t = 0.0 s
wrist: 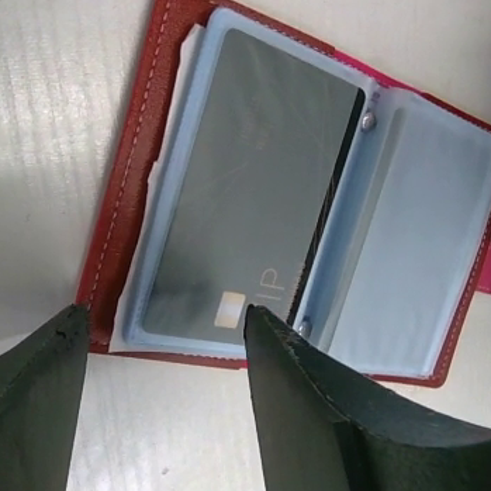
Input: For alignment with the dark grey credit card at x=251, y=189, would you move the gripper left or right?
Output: Right
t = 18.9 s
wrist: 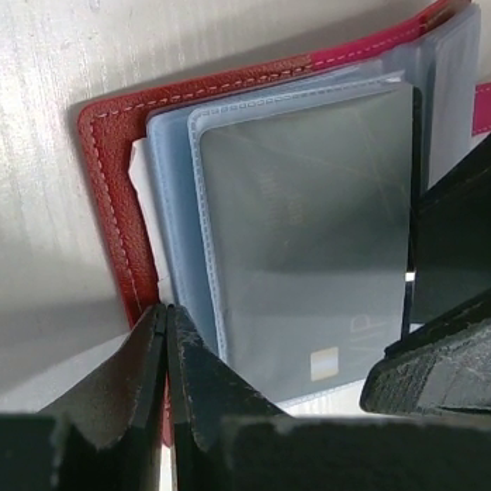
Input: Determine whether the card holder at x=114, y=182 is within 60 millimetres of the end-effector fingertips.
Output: Yep
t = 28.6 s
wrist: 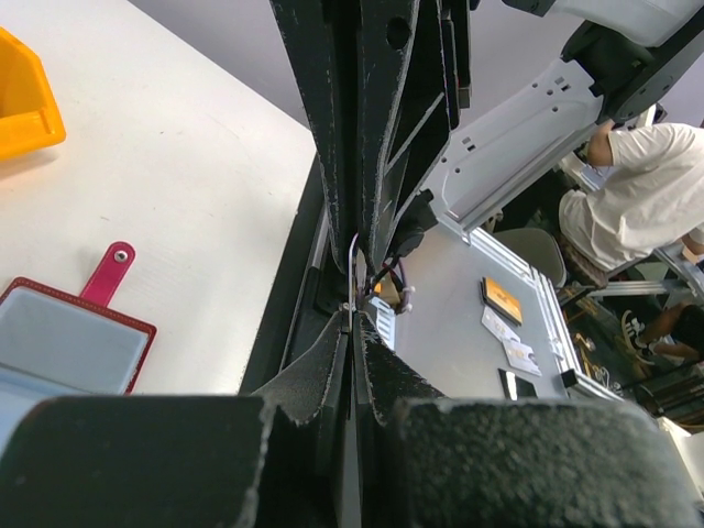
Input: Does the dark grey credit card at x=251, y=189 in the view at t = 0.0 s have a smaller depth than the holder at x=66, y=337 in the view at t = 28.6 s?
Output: Yep
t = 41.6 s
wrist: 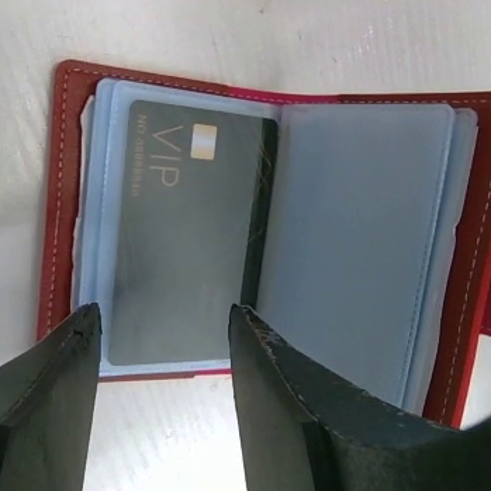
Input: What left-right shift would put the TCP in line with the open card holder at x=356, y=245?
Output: Right 55 millimetres
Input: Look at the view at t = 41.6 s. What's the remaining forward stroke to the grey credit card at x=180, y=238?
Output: 37 millimetres
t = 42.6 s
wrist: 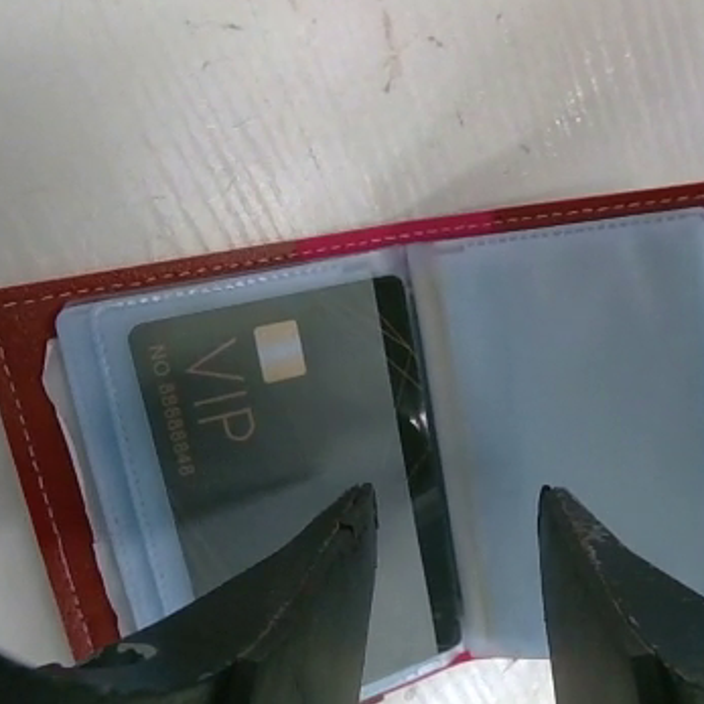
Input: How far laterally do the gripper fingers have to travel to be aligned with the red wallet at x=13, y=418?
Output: Left 79 millimetres
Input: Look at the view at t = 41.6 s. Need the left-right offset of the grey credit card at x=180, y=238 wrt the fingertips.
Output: Right 5 millimetres
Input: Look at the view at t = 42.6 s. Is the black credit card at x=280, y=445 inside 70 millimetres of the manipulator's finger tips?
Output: Yep
